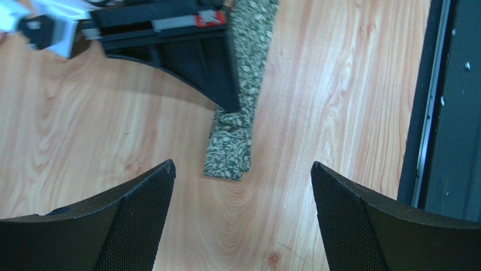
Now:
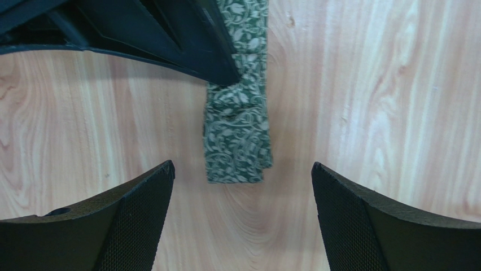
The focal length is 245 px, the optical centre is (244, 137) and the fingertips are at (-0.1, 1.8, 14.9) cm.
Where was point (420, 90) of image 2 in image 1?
[353, 107]
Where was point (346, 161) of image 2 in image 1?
[305, 147]
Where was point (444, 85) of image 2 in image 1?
[366, 107]
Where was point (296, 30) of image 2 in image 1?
[283, 57]
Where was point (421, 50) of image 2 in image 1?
[354, 83]
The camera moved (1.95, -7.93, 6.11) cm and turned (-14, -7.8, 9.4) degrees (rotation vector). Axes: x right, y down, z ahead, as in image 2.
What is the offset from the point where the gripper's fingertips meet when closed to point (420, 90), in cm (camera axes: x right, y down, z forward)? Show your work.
In image 1: (353, 107)
Lens distortion: small
With the camera's turn undone = (353, 107) rotated by (14, 7.8, -9.4) degrees = (393, 14)
Parallax in y = 14 - 90 = -76 px
Pixels from centre = 14 - 137 = -123 px
Depth = (focal length * move down - pixels from centre * move ahead) / parallax = (245 * (-7.93) - (-123) * 6.11) / (-76) = (-1942.85 - (-751.53)) / (-76) = -1191.32 / (-76) = 15.7 cm
Right of the camera ~ 11.5 cm
Down from the camera ~ -3.1 cm
From the fingertips = (right, down, depth) - fingertips = (11.5, -3.1, 15.7) - (-0.1, 1.8, 14.9) = (11.6, -4.9, 0.8) cm
If I closed now, would that point be between the fingertips? no
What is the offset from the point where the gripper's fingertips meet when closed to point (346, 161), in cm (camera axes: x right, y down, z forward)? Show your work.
In image 1: (305, 147)
Lens distortion: small
With the camera's turn undone = (305, 147) rotated by (14, 7.8, -9.4) degrees = (340, 72)
Parallax in y = 72 - 161 = -89 px
Pixels from centre = 72 - 137 = -65 px
Depth = (focal length * move down - pixels from centre * move ahead) / parallax = (245 * (-7.93) - (-65) * 6.11) / (-89) = (-1942.85 - (-397.15)) / (-89) = -1545.7 / (-89) = 17.4 cm
Right of the camera = (x - centre x) * depth / focal length = (346 - 244) * 17.4 / 245 = 7.2 cm
Down from the camera = (y - centre y) * depth / focal length = (161 - 137) * 17.4 / 245 = 1.7 cm
From the fingertips = (right, down, depth) - fingertips = (7.2, 1.7, 17.4) - (-0.1, 1.8, 14.9) = (7.3, -0.1, 2.5) cm
If I closed now, would that point be between the fingertips? no
